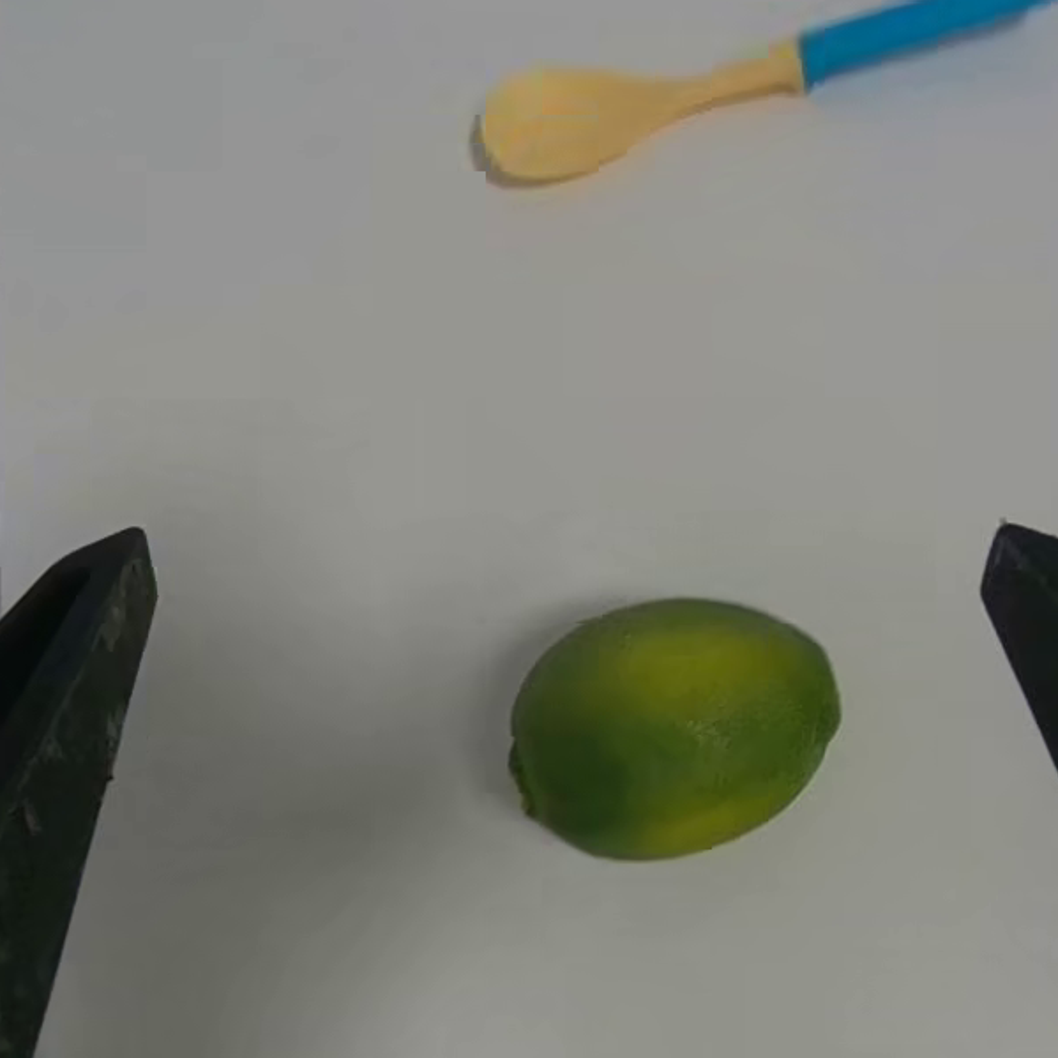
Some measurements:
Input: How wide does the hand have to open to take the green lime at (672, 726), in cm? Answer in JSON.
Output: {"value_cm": 8.5}
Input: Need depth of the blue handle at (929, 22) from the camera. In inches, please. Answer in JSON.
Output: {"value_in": 13.1}
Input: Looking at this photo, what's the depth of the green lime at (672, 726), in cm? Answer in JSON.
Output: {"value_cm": 27.0}
